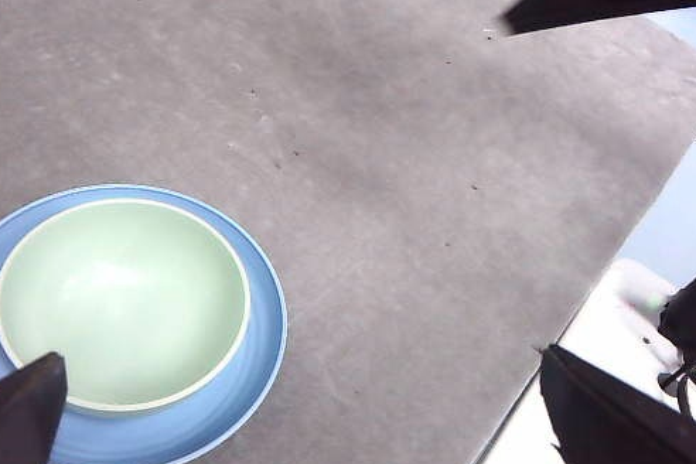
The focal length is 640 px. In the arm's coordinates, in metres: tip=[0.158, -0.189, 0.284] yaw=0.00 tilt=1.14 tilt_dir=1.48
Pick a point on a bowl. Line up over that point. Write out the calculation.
Bowl: at (119, 299)
Spot straight below the gripper: below the picture
Error right in the picture: about -0.075 m
Error up in the picture: about 0.187 m
Picture right, in the arm's axes = (cos(yaw), sin(yaw)) = (cos(0.00), sin(0.00)) = (1.000, 0.000)
Picture up, in the arm's axes = (-sin(yaw), cos(yaw)) = (0.000, 1.000)
Move = error right * picture right + error up * picture up = -0.075 * (1.000, 0.000) + 0.187 * (0.000, 1.000) = (-0.075, 0.187) m
Target = tip + move = (0.158, -0.189) + (-0.075, 0.187) = (0.083, -0.002) m
Distance to move = sqrt((-0.075)^2 + 0.187^2) = 0.201 m
Already lined up (within 0.02 m)? 0.201 >= 0.02, so no
